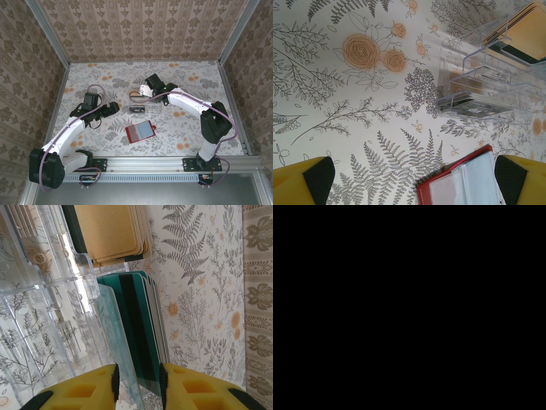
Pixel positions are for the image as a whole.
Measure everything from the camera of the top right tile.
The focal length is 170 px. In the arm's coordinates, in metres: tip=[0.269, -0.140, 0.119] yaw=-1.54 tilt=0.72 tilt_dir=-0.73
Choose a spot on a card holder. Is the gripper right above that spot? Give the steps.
Card holder: pixel (461, 186)
Where the gripper would land: (364, 138)
Offset right in the picture ≈ 0.139 m
Offset up in the picture ≈ -0.082 m
Picture right, in the arm's axes = (cos(yaw), sin(yaw)) = (cos(-1.54), sin(-1.54)) = (0.031, -1.000)
Picture up, in the arm's axes = (-sin(yaw), cos(yaw)) = (1.000, 0.031)
Move = offset right · picture right + offset up · picture up = 0.139 · (0.031, -1.000) + (-0.082) · (1.000, 0.031) = (-0.078, -0.142) m
New position = tip + move = (0.269, -0.140) + (-0.078, -0.142) = (0.191, -0.282) m
Distance to move = √((-0.078)² + (-0.142)²) = 0.162 m
Lined up (within 0.02 m)? 0.162 ≥ 0.02, so no
